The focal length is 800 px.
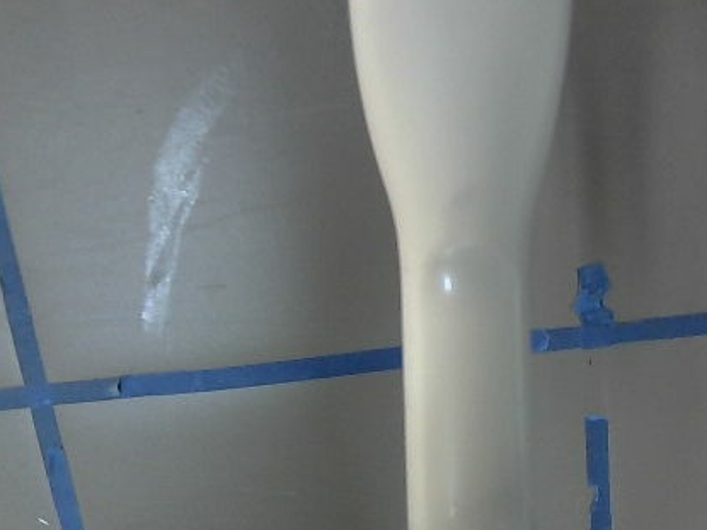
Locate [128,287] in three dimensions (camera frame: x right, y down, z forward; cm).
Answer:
(-9.0, 0.9, 32.9)

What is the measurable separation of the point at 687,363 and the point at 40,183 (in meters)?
0.27

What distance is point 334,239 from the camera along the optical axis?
32.0 centimetres

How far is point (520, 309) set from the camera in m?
0.14

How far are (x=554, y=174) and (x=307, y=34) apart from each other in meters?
0.11

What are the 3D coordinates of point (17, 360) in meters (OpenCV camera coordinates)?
(-0.138, 0.040, 0.339)

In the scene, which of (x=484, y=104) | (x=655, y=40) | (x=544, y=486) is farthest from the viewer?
(x=544, y=486)

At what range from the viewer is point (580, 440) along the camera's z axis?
0.33 meters

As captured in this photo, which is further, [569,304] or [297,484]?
[297,484]

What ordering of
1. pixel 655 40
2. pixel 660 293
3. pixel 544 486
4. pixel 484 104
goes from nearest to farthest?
1. pixel 484 104
2. pixel 655 40
3. pixel 660 293
4. pixel 544 486

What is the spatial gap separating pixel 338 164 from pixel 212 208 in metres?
0.05

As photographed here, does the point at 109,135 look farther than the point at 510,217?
Yes

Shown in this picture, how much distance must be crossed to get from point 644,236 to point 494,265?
0.622 ft

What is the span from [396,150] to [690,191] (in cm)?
19.9

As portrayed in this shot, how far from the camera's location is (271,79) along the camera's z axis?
0.31 metres

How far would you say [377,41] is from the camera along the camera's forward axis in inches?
5.67

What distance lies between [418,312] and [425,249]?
0.037ft

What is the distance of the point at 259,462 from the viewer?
1.124 ft

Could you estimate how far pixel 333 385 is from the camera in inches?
12.99

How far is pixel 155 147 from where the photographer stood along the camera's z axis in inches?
12.46

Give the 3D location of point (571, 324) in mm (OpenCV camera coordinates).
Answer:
(87, 24, 314)

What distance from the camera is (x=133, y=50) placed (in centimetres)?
30.9

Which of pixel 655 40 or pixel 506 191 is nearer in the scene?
pixel 506 191
